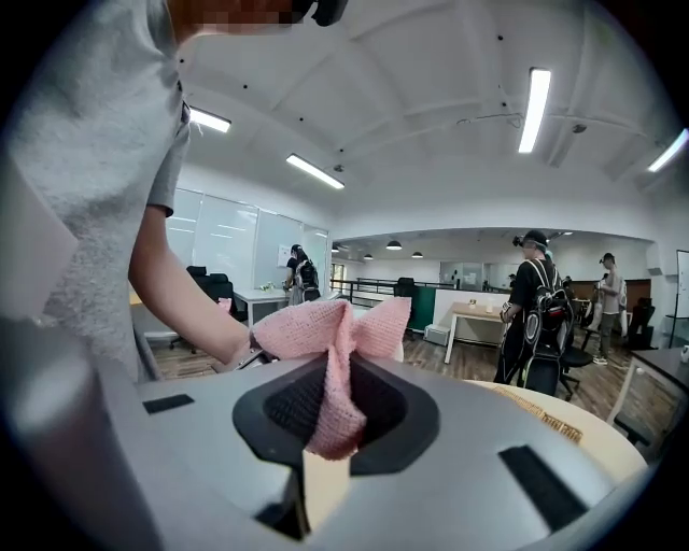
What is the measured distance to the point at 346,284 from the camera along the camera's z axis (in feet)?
15.461

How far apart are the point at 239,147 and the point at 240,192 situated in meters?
0.952

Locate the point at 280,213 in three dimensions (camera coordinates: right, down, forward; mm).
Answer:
(-1433, -1356, 3421)

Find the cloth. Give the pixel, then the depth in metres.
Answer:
[340, 356], 0.096 metres

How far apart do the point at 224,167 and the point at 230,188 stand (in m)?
0.479

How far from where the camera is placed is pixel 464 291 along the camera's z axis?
2.555 m

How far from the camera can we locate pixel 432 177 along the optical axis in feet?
9.708

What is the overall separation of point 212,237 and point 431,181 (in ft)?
14.754

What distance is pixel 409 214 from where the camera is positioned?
3.403 m

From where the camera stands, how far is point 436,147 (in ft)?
7.976

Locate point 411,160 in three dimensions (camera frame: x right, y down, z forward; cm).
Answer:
(146.6, -243.0, 294.5)

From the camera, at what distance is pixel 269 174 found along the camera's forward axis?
10.275 ft

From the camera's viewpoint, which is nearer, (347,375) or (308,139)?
(347,375)

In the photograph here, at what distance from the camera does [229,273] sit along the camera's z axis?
8.894ft

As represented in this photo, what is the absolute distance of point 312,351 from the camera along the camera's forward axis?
0.334ft

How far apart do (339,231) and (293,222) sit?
4.617ft

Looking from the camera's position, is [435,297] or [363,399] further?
[435,297]

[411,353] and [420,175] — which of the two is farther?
[420,175]
